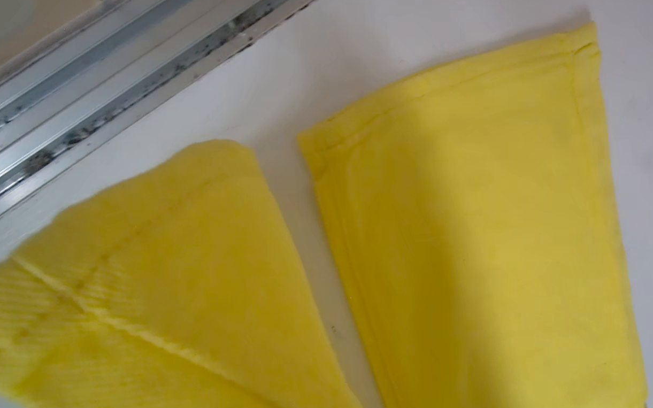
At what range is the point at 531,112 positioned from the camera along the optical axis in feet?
0.78

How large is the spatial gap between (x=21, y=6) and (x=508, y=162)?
0.30m

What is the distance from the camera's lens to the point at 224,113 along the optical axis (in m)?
0.22

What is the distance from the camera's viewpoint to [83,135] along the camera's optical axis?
0.769ft

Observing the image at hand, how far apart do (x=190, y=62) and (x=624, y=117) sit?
30.3 centimetres

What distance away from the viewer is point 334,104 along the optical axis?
227 millimetres

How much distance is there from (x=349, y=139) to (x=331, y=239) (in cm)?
6.0

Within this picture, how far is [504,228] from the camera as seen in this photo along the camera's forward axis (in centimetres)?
24.0

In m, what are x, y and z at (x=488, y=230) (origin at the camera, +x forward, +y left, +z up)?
(0.238, -0.113, -0.017)

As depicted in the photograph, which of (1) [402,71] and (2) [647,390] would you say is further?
(2) [647,390]

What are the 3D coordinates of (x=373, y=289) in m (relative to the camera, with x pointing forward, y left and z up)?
(0.232, -0.032, -0.054)

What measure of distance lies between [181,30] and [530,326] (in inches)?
11.87

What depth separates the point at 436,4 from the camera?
0.23 m

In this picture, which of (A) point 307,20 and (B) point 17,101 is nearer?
(A) point 307,20

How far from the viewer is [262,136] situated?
225mm

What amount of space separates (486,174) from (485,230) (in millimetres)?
36

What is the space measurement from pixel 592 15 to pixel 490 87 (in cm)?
9.0

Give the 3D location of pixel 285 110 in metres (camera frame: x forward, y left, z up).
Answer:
(0.225, 0.023, 0.052)

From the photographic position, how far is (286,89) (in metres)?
0.22

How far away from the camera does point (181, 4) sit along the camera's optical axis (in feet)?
0.84

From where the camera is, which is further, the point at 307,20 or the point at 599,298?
the point at 599,298
